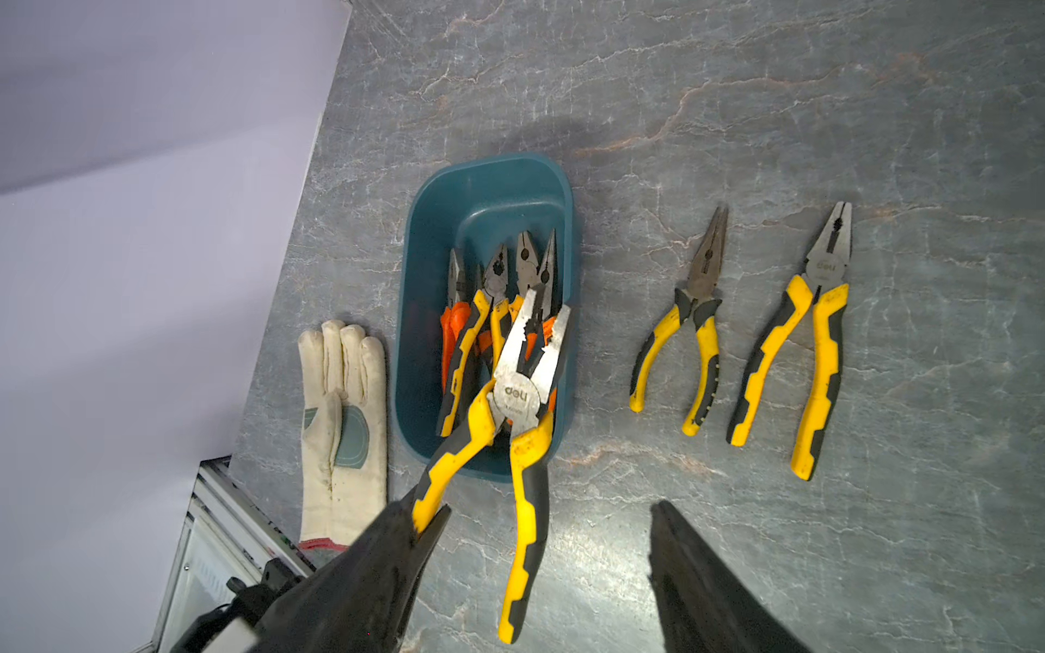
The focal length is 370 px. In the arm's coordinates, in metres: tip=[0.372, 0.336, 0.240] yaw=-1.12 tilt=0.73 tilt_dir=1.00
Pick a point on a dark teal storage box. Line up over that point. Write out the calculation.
Dark teal storage box: pixel (415, 227)
Where the gripper would land: (644, 423)
Offset right in the image ≈ -0.191 m
Offset up in the image ≈ 0.163 m
Image right, in the arm's axes = (cos(yaw), sin(yaw)) = (cos(-1.12), sin(-1.12)) = (0.436, -0.900)
Image up, in the arm's axes = (-sin(yaw), cos(yaw)) = (0.900, 0.436)
Move = offset right × image right + offset up × image up = -0.191 × (0.436, -0.900) + 0.163 × (0.900, 0.436) = (0.063, 0.243) m
New position = tip + move = (0.372, 0.336) + (0.063, 0.243) = (0.435, 0.579) m
Length of the move = √(0.063² + 0.243²) = 0.251 m
Already lined up (within 0.02 m)? 0.251 ≥ 0.02, so no
